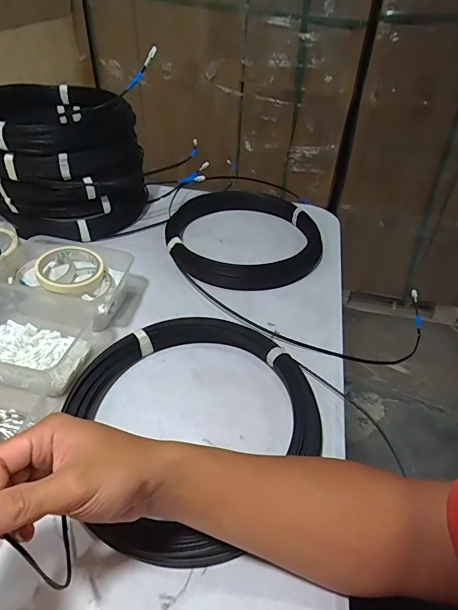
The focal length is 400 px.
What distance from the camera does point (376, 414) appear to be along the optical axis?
132.7 cm

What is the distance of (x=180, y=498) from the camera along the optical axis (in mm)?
301

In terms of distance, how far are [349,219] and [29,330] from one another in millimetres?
1144

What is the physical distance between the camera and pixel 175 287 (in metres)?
0.67

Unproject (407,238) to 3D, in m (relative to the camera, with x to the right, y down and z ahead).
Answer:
(0.618, -0.230, 1.398)

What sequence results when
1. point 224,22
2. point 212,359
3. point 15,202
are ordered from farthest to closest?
point 224,22
point 15,202
point 212,359

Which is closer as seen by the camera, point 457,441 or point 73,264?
point 73,264

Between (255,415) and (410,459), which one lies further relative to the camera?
(410,459)

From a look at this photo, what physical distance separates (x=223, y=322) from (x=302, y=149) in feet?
3.18

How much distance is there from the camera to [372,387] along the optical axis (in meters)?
1.38

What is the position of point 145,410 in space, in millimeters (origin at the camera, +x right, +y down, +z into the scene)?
(-102, 129, 493)

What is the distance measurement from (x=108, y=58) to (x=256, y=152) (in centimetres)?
55.6

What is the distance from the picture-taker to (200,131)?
52.94 inches

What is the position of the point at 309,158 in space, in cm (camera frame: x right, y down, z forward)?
(26.5, -48.1, 132.9)

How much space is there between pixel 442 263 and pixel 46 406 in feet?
4.63

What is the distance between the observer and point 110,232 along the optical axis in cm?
84.9

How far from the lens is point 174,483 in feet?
0.97

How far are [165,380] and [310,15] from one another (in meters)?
1.09

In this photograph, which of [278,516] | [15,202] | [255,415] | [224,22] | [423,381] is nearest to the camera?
[278,516]

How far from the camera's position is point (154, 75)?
129.5 centimetres

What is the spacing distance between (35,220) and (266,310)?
0.45 meters

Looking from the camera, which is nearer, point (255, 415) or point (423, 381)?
point (255, 415)

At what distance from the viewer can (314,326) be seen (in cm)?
60.6
